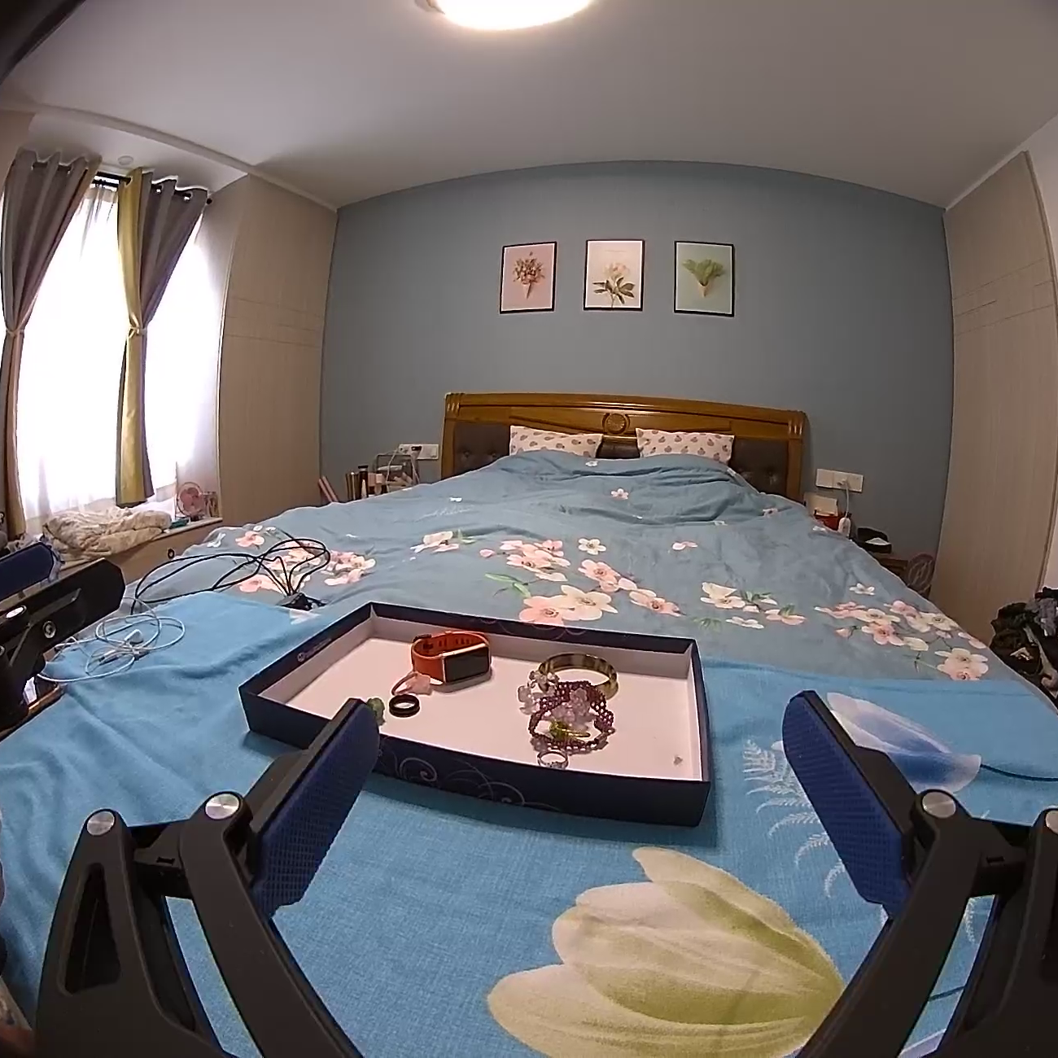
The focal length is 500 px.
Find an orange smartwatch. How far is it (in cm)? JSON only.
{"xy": [451, 657], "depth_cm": 36.7}
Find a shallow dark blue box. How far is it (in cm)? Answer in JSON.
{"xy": [494, 786], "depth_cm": 24.7}
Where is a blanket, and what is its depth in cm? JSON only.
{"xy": [494, 919], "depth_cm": 17.5}
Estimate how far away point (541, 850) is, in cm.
21.9
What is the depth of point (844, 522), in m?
2.164
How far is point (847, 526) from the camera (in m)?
2.164
